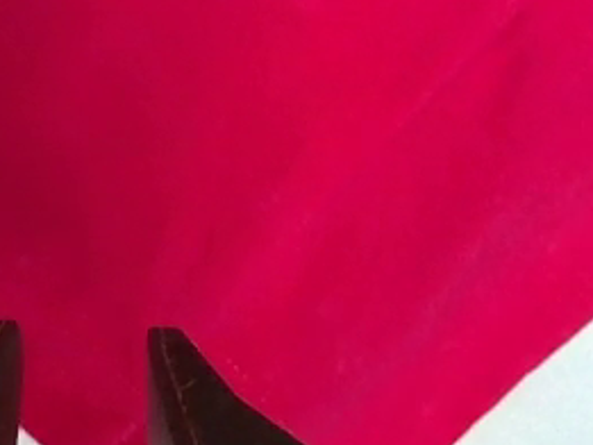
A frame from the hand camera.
<question>Who's closer to the camera, the red t-shirt @ (194, 26) or the spot at (262, 409)?</question>
<answer>The red t-shirt @ (194, 26).</answer>
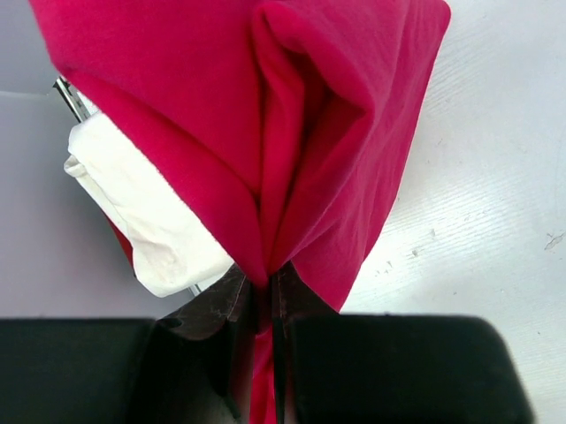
<question>Who's closer to the camera, the spot at (378, 277) or the spot at (310, 140)?</question>
<answer>The spot at (310, 140).</answer>
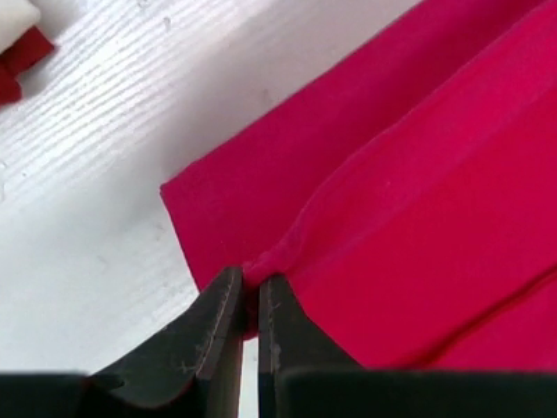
<question>Who's closer to the camera, the red cloth @ (488, 185) or the spot at (541, 357)?</question>
<answer>The red cloth @ (488, 185).</answer>
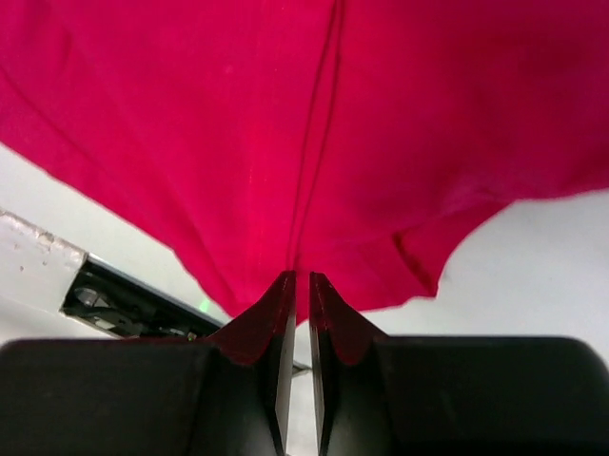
<question>Who's closer to the camera, the dark table rail @ (105, 294) or the red t-shirt @ (314, 123)?</question>
<answer>The red t-shirt.</answer>
